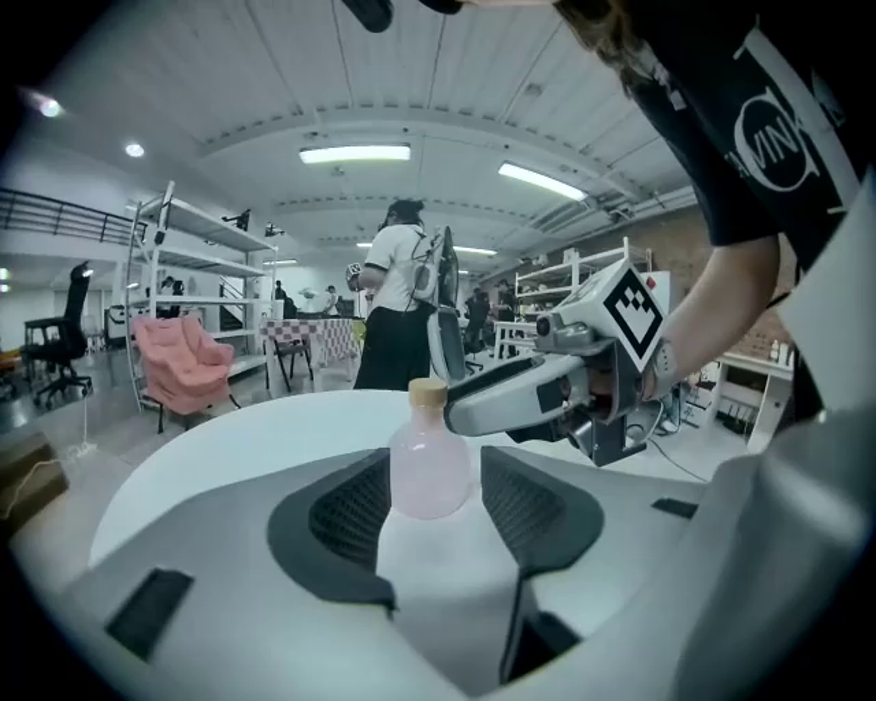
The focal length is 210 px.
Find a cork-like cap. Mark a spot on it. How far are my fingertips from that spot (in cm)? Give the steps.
Where the fingertips would meet: at (452, 443), depth ≈ 11.0 cm
Cork-like cap: at (427, 390), depth ≈ 14.2 cm
Forward = object depth - fingertip depth = 14.2 - 11.0 = 3.2 cm
Right of the fingertips ≈ -1.5 cm
Down from the fingertips ≈ -2.4 cm
Total distance = sqrt(forward^2 + right^2 + down^2) = sqrt(3.2^2 + (-1.5)^2 + (-2.4)^2) = 4.3 cm
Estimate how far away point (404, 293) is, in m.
0.992
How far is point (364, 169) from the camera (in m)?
2.227
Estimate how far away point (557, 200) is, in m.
2.725
